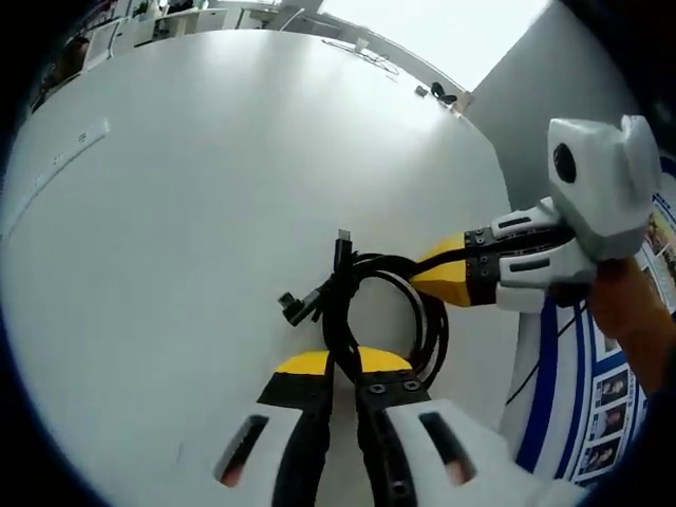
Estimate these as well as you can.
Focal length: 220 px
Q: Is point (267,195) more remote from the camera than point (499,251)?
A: Yes.
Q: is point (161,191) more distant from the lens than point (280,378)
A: Yes.
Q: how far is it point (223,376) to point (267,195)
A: 138 mm.
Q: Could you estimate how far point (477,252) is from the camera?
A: 142 mm.
